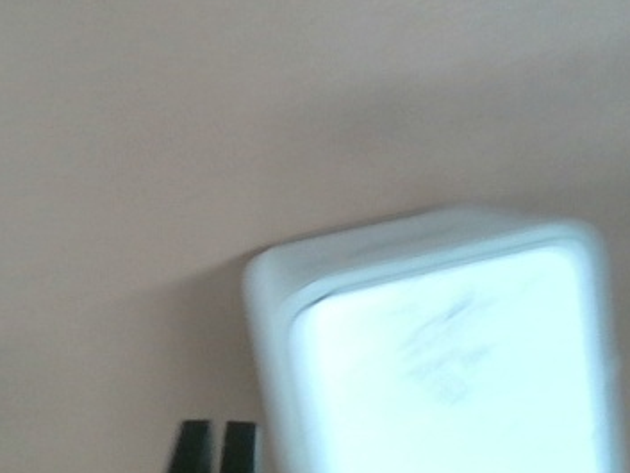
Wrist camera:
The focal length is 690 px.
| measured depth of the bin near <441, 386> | 0.312 m |
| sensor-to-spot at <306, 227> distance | 0.399 m |
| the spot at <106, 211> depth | 0.371 m |
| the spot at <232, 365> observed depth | 0.400 m |
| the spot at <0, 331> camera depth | 0.366 m |
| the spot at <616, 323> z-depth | 0.458 m |
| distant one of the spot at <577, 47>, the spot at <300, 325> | the spot at <577, 47> |
